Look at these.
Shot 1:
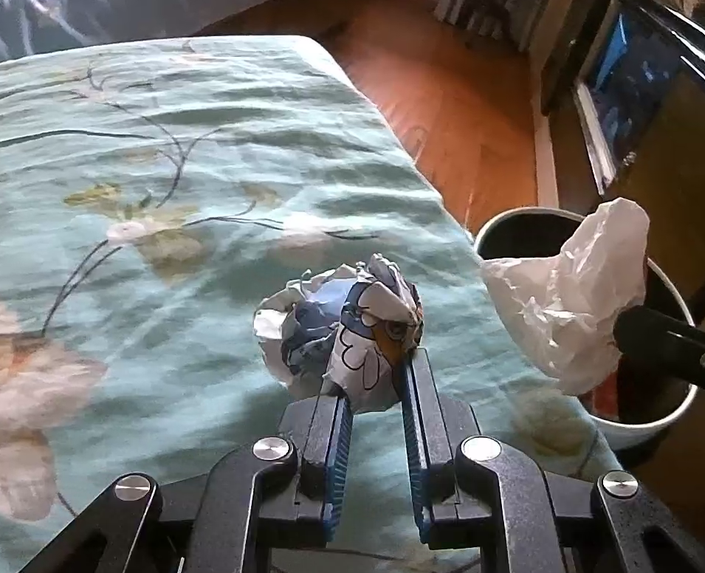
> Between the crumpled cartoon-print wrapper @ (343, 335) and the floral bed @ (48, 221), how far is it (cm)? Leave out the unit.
18.2
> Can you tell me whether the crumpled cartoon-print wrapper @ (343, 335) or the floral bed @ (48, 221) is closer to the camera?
crumpled cartoon-print wrapper
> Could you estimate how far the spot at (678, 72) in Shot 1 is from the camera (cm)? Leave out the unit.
48.2
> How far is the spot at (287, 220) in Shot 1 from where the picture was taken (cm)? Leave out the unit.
22.7
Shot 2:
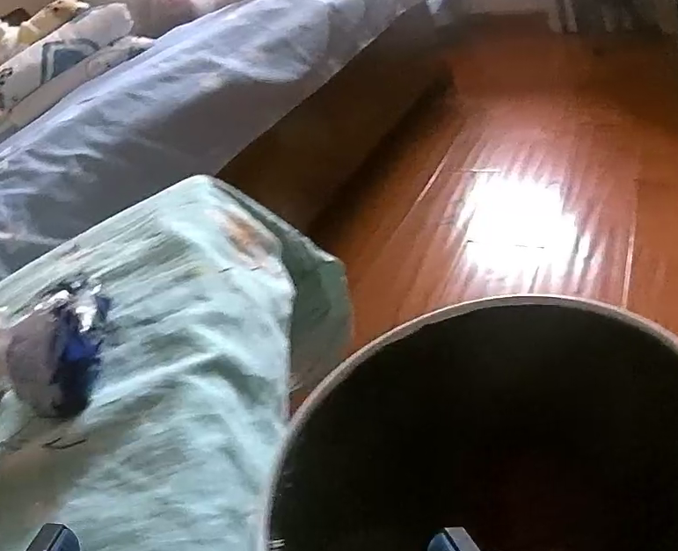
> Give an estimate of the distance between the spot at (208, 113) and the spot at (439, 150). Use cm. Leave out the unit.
74.1
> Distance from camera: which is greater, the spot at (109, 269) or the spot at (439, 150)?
spot at (439, 150)
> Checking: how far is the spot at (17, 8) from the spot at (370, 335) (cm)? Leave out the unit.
294.0
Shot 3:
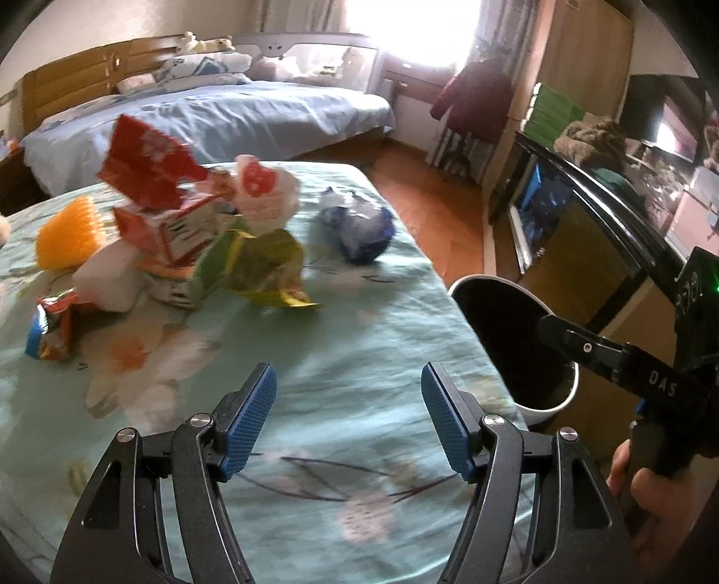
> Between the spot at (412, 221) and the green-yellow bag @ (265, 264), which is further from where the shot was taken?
spot at (412, 221)
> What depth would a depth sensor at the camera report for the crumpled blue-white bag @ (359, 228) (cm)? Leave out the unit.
22.2
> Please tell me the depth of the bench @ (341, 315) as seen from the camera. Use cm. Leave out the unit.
19.8
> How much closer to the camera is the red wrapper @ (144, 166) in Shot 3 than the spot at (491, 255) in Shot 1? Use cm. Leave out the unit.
20.1
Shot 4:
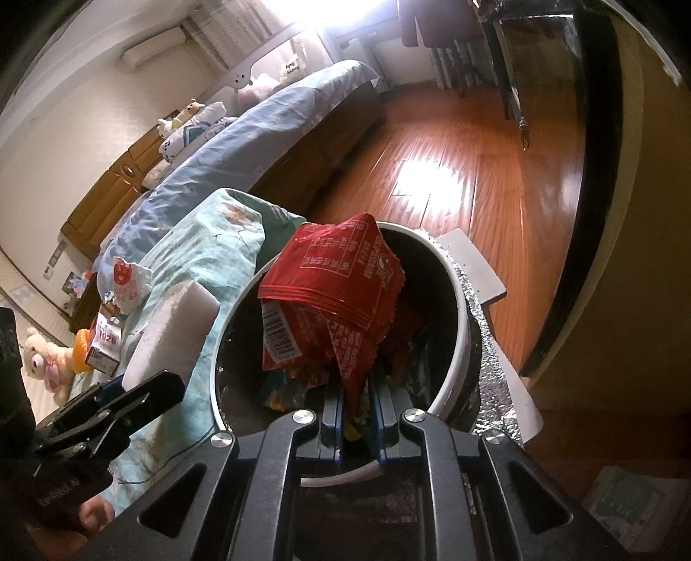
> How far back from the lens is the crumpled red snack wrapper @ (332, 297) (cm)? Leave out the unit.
9.9
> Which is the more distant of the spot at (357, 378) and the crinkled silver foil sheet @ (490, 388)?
crinkled silver foil sheet @ (490, 388)
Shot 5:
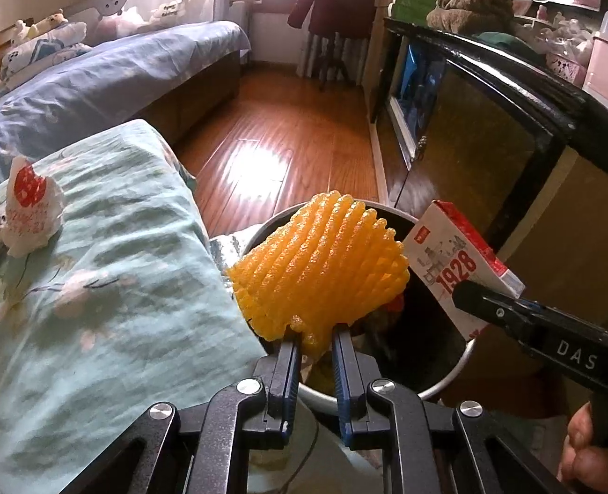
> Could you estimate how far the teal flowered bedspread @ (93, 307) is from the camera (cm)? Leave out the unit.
14.1
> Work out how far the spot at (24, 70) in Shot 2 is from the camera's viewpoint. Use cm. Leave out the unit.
157.6
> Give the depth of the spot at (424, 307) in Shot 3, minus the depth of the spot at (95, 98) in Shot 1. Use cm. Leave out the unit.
-4.8
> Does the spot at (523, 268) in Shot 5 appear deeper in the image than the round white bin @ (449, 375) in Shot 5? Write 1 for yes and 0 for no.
1
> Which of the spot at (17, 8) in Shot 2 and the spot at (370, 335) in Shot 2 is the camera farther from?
spot at (17, 8) in Shot 2
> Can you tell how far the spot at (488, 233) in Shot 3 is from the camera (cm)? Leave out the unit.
129.3
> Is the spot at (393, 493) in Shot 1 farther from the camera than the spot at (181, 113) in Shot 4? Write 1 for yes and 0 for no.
0
